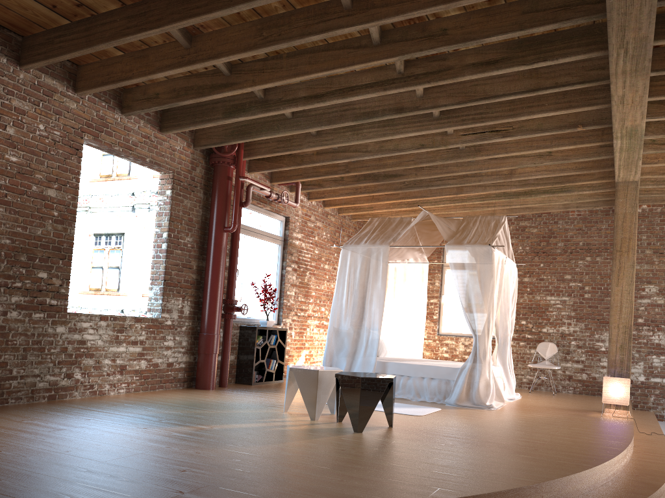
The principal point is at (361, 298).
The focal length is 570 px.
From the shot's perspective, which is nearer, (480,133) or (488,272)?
(480,133)

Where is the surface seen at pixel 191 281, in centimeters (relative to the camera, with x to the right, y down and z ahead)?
(-220, -23, 741)

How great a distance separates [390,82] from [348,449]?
11.6 ft

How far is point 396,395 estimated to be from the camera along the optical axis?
7.74 meters

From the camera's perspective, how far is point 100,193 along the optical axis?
22573 mm

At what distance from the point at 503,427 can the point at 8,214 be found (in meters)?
5.15

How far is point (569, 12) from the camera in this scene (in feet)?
14.3

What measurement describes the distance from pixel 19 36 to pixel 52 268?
84.2 inches

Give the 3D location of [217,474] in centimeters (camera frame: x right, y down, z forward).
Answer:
(-83, 104, 336)

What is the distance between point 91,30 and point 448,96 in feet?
11.1

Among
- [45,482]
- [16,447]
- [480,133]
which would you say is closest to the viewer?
[45,482]

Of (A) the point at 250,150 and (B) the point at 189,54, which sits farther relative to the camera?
(A) the point at 250,150

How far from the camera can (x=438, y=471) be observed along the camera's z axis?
12.5ft

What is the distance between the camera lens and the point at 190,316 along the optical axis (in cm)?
743

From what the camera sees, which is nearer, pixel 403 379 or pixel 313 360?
pixel 403 379

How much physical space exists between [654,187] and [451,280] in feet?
13.0

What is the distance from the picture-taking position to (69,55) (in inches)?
197

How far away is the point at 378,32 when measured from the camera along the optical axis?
4.87 m

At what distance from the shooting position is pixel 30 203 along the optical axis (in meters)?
5.39

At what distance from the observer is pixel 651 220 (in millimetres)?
9903

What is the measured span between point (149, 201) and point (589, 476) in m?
20.3

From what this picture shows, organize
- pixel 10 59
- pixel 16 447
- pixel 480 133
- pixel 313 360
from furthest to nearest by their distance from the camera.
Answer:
pixel 313 360, pixel 480 133, pixel 10 59, pixel 16 447

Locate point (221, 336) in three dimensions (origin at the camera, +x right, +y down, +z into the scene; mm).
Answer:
(-1948, 529, 8023)
